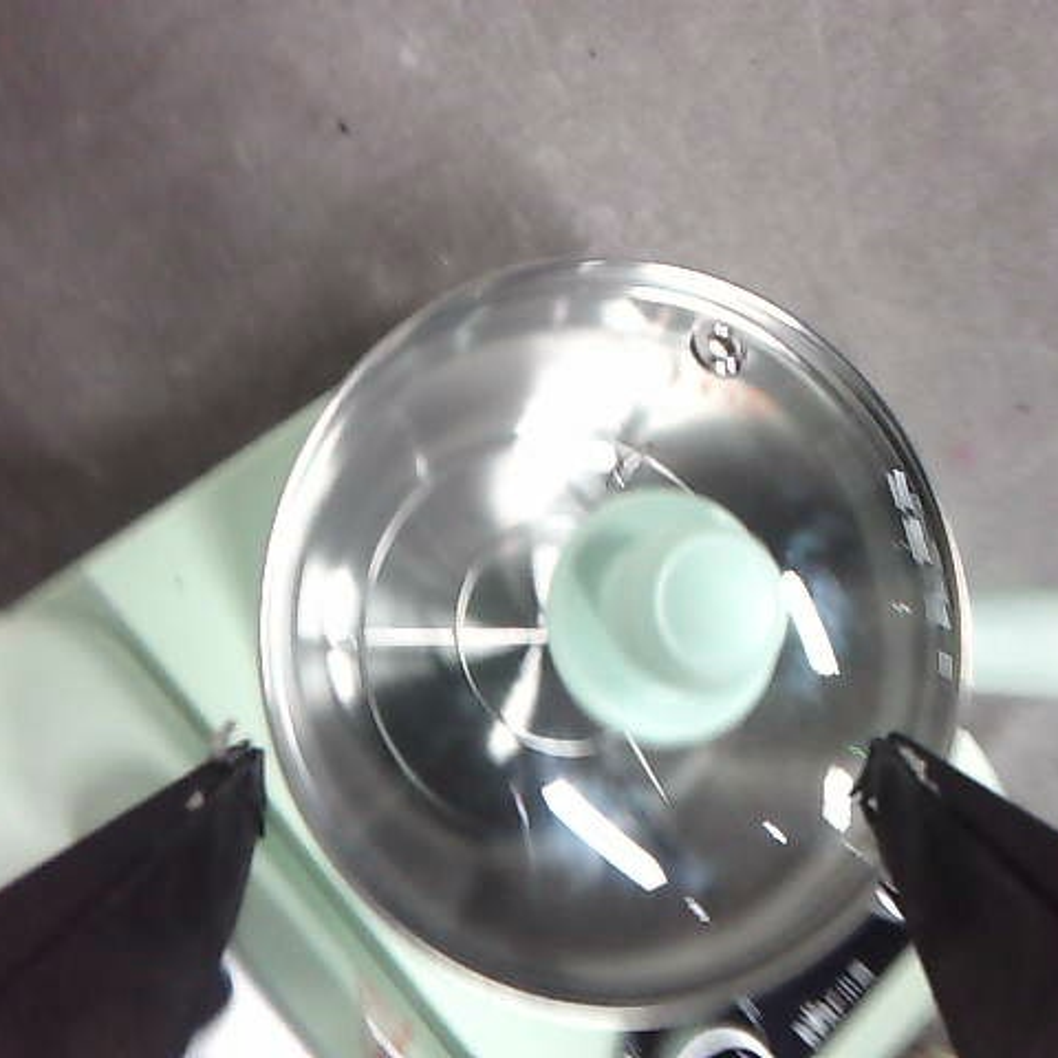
(1) How wide must the gripper open to fit around the knob at (x=666, y=613) (millimetres)? A rough figure will do. Format: JSON
Solution: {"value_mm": 47}
(2) camera to the knob at (x=666, y=613) distance pls
I need it in millimetres. A rough figure will do. Format: JSON
Solution: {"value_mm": 172}
